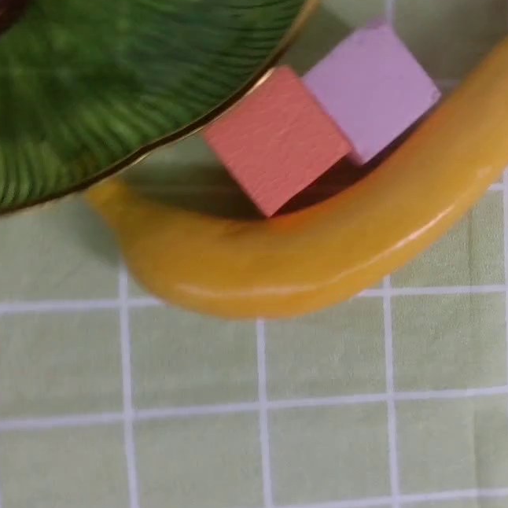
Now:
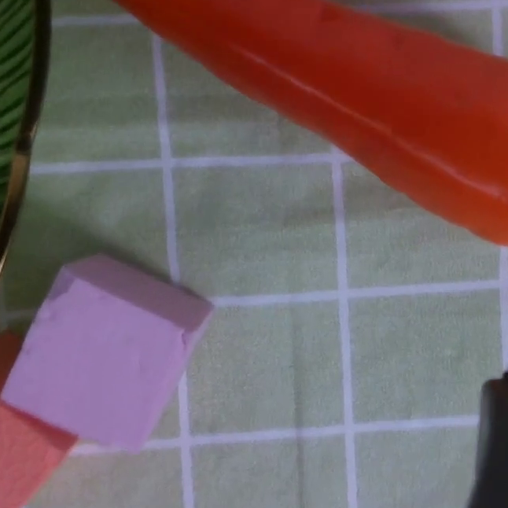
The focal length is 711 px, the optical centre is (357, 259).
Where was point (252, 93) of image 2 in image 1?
out of view
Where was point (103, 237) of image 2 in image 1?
[344, 25]
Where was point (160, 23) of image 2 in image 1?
out of view
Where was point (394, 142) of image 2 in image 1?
out of view
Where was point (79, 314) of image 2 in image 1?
[365, 44]
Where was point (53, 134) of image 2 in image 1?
out of view
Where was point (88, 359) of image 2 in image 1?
[368, 78]
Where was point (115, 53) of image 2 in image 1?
out of view
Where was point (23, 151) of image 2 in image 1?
out of view
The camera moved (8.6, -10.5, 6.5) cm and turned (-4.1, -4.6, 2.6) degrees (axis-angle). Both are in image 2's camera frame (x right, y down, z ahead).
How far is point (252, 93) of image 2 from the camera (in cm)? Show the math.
Same point in image 1: out of view, so can't triangulate
Depth by eye ≈ 19.6 cm
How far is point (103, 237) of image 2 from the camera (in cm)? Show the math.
Same point in image 1: (344, 25)
Lens distortion: small
Without the rotation = (344, 25) rotated by (4.1, 4.6, -2.6) degrees = (389, -34)
Disparity in x = 389 - 103 = 286 px
Pixels from centre = 389 - 357 = 32 px
Depth = (focal length · move right - pixels from centre · move ahead) / disparity = (711 · 8.6 - 32 · 6.5) / 286 = (6114.6 - 208) / 286 = 5906.6 / 286 = 20.7 cm
